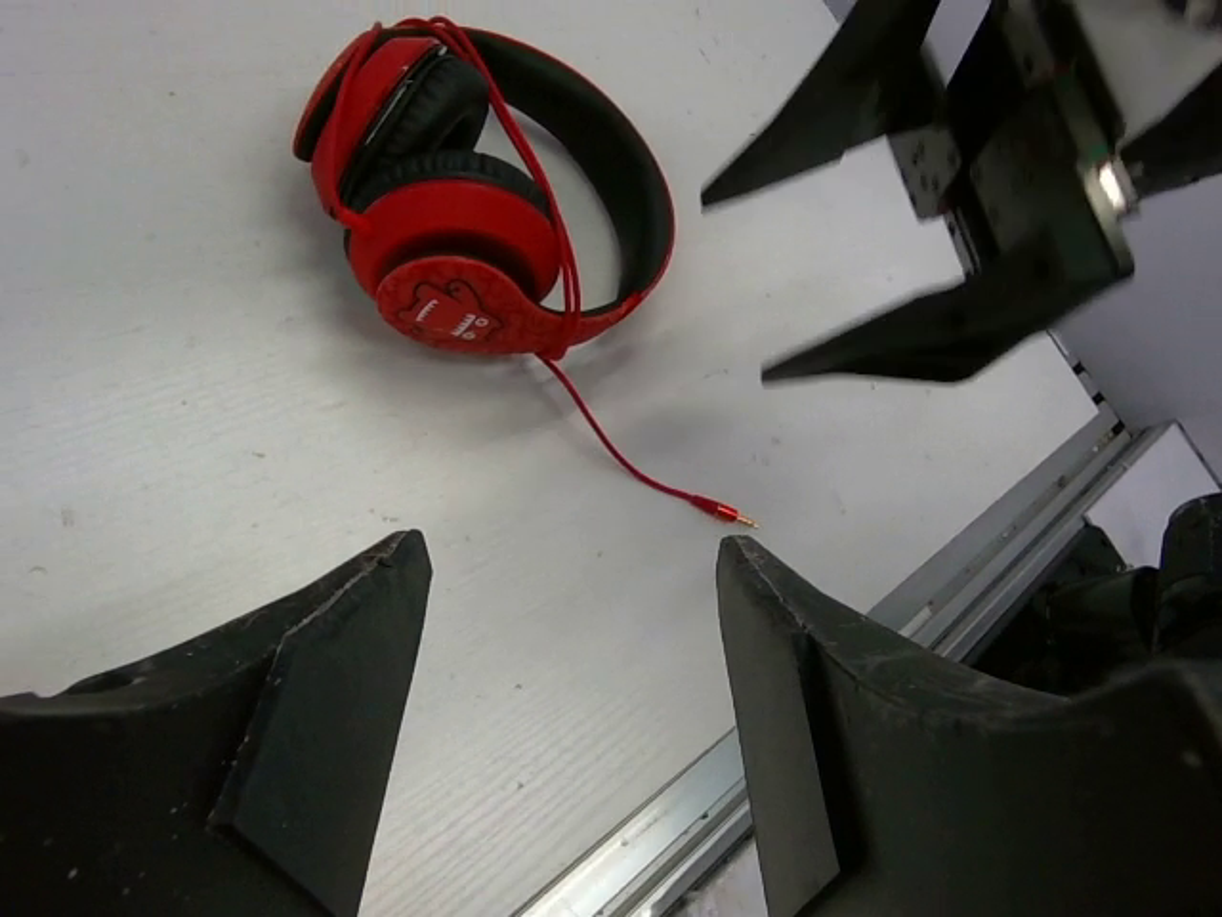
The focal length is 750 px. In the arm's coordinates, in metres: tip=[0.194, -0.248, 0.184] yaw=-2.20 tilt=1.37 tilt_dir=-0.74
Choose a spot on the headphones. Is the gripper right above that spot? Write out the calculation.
Headphones: pixel (480, 251)
Spot straight below the gripper: (380, 682)
Error right in the image ≈ 0.002 m
Error up in the image ≈ 0.150 m
Image right, in the arm's axes = (cos(yaw), sin(yaw)) = (cos(-2.20), sin(-2.20)) = (-0.589, -0.808)
Image up, in the arm's axes = (-sin(yaw), cos(yaw)) = (0.808, -0.589)
Move = error right * image right + error up * image up = 0.002 * (-0.589, -0.808) + 0.150 * (0.808, -0.589) = (0.120, -0.090) m
Goal = tip + move = (0.194, -0.248) + (0.120, -0.090) = (0.314, -0.338) m
Distance to move = sqrt(0.120^2 + (-0.090)^2) = 0.150 m
Lined up (within 0.02 m)? 0.150 >= 0.02, so no
